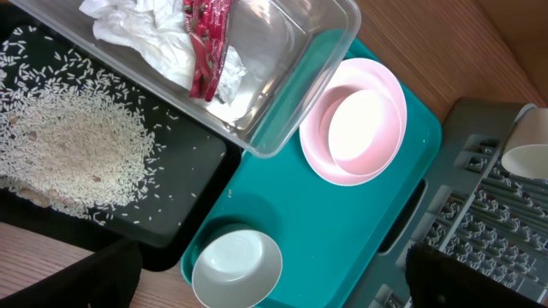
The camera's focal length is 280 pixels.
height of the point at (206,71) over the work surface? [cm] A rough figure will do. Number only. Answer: 6
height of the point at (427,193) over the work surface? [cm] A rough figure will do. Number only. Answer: 4
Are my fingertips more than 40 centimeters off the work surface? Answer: Nope
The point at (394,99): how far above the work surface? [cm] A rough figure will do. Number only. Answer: 2
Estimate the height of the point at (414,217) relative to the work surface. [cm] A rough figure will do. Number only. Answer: 4
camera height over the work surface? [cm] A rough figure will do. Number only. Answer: 36
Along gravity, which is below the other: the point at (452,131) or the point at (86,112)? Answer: point at (86,112)
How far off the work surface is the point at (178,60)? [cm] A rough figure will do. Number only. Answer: 5
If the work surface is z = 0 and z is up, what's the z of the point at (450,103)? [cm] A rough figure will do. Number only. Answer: 0
